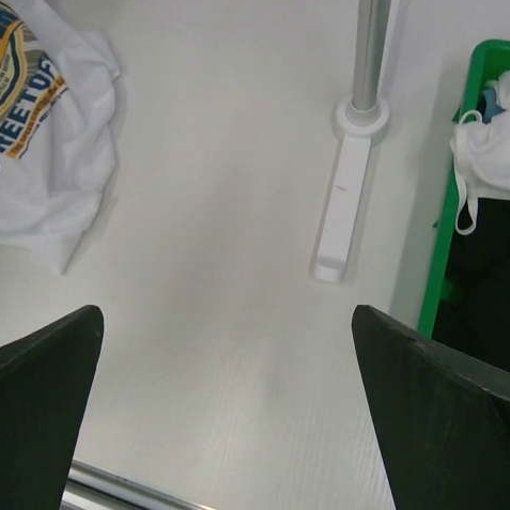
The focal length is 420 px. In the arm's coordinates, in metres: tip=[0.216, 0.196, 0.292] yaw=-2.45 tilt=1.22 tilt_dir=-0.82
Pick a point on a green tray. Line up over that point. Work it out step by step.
Green tray: at (495, 56)
Where the gripper would land: (276, 373)
Gap right in the picture ≈ 0.230 m
Gap up in the picture ≈ 0.291 m
Picture right, in the arm's axes = (cos(yaw), sin(yaw)) = (cos(-2.45), sin(-2.45)) = (-0.770, -0.638)
Picture up, in the arm's axes = (-sin(yaw), cos(yaw)) = (0.638, -0.770)
Move = gap right · picture right + gap up · picture up = 0.230 · (-0.770, -0.638) + 0.291 · (0.638, -0.770) = (0.009, -0.371) m
Goal = tip + move = (0.216, 0.196) + (0.009, -0.371) = (0.225, -0.175) m
Length of the move = √(0.009² + (-0.371)²) = 0.371 m
Lined up before the move (within 0.02 m)? 0.371 ≥ 0.02, so no
